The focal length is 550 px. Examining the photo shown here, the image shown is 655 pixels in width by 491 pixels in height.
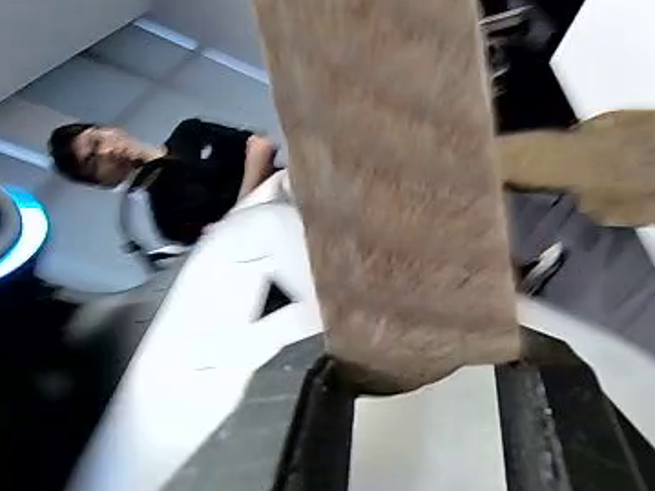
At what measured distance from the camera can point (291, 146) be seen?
0.081 meters

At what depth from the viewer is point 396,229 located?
0.079 m

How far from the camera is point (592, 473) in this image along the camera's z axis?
0.055 metres

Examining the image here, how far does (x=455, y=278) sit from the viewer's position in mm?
77

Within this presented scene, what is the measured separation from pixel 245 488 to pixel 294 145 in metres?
0.046

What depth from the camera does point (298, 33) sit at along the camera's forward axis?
0.261 feet

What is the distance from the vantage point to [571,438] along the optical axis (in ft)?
0.193

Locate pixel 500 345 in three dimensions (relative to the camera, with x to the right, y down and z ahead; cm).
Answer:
(2.5, 1.4, 7.5)

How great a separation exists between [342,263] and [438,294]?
0.015 m

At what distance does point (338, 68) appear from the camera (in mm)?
79

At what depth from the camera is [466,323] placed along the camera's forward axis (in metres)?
0.076

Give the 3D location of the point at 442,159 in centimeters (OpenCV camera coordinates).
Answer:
(1.6, -1.2, 7.8)

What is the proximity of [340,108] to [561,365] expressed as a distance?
0.046 meters

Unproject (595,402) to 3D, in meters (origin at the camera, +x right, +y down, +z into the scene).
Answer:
(0.033, 0.019, 0.064)

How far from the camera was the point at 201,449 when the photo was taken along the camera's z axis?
0.065 metres

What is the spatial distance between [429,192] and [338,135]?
0.049ft

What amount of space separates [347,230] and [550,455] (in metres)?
0.040
